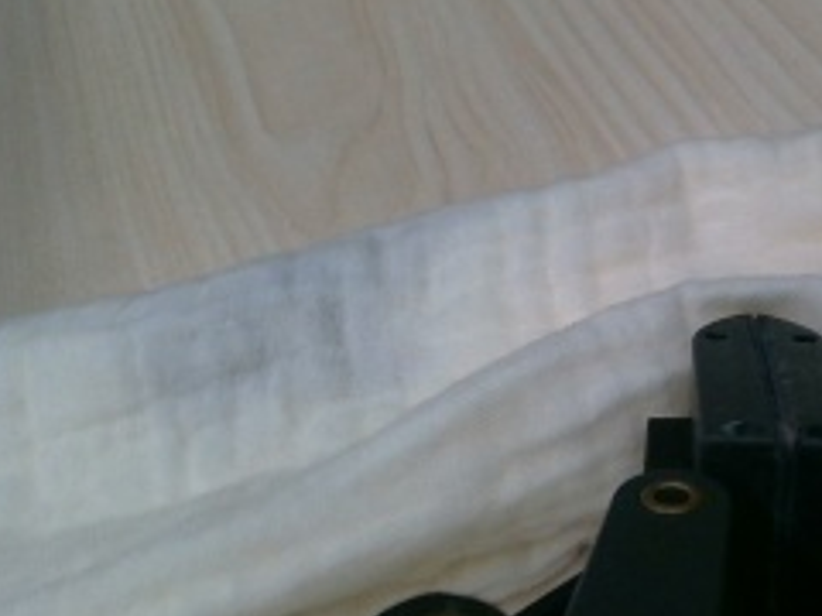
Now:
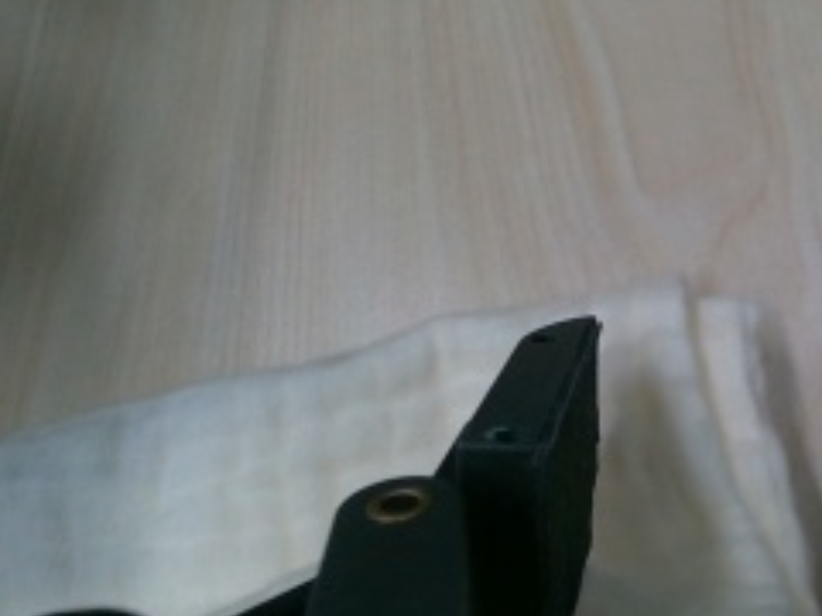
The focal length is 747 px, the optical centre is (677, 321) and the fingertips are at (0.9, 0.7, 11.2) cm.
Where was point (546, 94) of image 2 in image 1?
[171, 69]
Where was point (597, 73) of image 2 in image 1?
[221, 42]
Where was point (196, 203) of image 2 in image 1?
out of view
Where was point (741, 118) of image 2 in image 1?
[358, 56]
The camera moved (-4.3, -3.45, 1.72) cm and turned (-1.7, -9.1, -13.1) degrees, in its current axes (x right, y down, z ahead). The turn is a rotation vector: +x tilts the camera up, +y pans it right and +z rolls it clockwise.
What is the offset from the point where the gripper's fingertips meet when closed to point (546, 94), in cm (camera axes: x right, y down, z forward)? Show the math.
Match in image 1: (171, 69)
Lens distortion: small
Without the rotation = (171, 69) rotated by (1.7, 9.1, 13.1) degrees = (388, -22)
Shift in x = 388 − 546 = -158 px
Pixels from centre = 388 − 677 = -289 px
Depth = (focal length × move right − pixels from centre × move ahead) / shift = (747 × (-4.3) − (-289) × 1.72) / (-158) = (-3212.1 − (-497.08)) / (-158) = -2715.02 / (-158) = 17.2 cm
Right of the camera = (x − centre x) × depth / focal length = (546 − 677) × 17.2 / 747 = -3.0 cm
Down from the camera = (y − centre y) × depth / focal length = (94 − 321) × 17.2 / 747 = -5.2 cm
Offset = (right, down, depth) − fingertips = (-3.0, -5.2, 17.2) − (0.9, 0.7, 11.2) = (-3.9, -5.9, 6.0) cm
Between the fingers? no
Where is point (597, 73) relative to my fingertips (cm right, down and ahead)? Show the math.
Match in image 1: (221, 42)
Lens distortion: small
Without the rotation = (221, 42) rotated by (1.7, 9.1, 13.1) degrees = (436, -40)
Shift in x = 436 − 597 = -161 px
Pixels from centre = 436 − 677 = -241 px
Depth = (focal length × move right − pixels from centre × move ahead) / shift = (747 × (-4.3) − (-241) × 1.72) / (-161) = (-3212.1 − (-414.52)) / (-161) = -2797.58 / (-161) = 17.4 cm
Right of the camera = (x − centre x) × depth / focal length = (597 − 677) × 17.4 / 747 = -1.9 cm
Down from the camera = (y − centre y) × depth / focal length = (73 − 321) × 17.4 / 747 = -5.8 cm
Offset = (right, down, depth) − fingertips = (-1.9, -5.8, 17.4) − (0.9, 0.7, 11.2) = (-2.8, -6.5, 6.2) cm
Between the fingers? no
